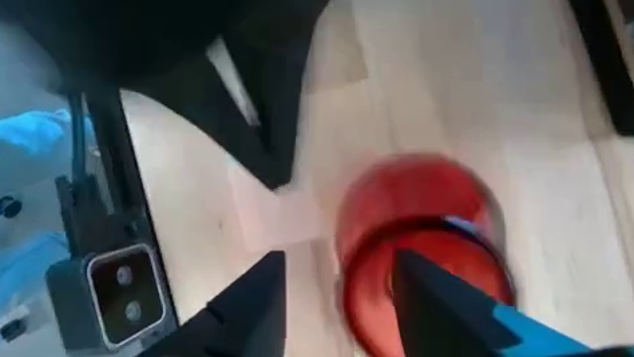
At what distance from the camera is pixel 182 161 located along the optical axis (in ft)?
0.760

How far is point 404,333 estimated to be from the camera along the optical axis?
0.094 meters

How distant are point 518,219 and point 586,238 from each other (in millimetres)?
29

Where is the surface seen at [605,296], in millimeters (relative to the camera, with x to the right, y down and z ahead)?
(125, 51, 191)

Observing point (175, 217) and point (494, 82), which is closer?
point (494, 82)

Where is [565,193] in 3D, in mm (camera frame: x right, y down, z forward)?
(107, 7, 192)

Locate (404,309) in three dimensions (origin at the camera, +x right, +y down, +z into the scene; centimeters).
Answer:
(1.9, 2.8, 9.3)

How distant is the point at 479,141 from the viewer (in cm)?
19.8

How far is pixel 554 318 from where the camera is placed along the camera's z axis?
0.196 metres

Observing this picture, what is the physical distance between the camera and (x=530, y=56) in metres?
0.191

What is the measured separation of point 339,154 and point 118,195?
0.127 meters

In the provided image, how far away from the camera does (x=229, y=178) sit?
0.226 m

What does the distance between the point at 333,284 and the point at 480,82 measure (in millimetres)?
117

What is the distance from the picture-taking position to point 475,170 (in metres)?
0.200

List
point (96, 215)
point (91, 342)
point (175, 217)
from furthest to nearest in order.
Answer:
point (175, 217) > point (96, 215) > point (91, 342)

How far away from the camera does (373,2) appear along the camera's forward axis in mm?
204

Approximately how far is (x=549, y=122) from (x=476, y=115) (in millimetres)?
30

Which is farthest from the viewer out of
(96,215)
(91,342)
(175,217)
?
(175,217)

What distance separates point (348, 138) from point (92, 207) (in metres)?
0.132

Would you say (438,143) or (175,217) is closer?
(438,143)

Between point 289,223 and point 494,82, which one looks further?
point 289,223

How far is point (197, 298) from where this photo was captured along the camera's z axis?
23.5 centimetres

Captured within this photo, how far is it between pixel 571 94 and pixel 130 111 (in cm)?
21.6
